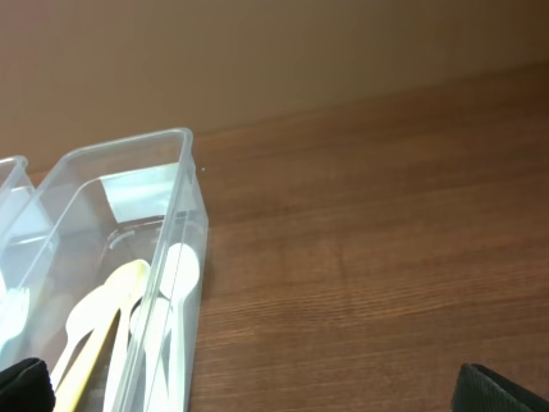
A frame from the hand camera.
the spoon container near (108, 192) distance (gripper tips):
37.4cm.
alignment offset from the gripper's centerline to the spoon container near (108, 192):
Left by 15.2cm and down by 7.3cm.
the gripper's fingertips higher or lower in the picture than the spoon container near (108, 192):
Lower.
